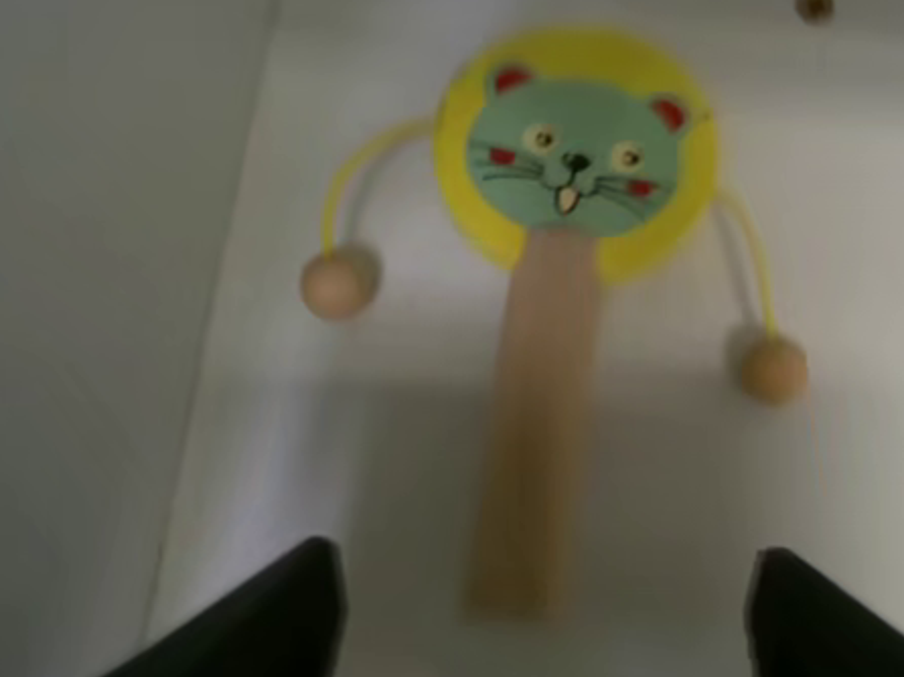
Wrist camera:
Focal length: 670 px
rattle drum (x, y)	(558, 242)
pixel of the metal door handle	metal door handle not found
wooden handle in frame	yes
